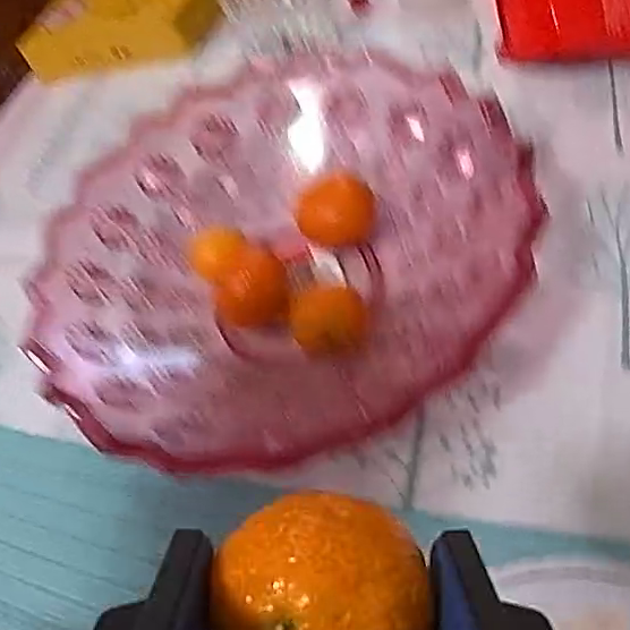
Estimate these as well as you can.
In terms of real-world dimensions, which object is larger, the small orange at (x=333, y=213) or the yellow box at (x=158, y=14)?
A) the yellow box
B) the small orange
A
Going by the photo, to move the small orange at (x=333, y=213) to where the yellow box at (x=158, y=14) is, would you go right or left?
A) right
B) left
B
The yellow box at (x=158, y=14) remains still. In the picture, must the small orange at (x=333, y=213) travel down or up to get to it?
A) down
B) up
B
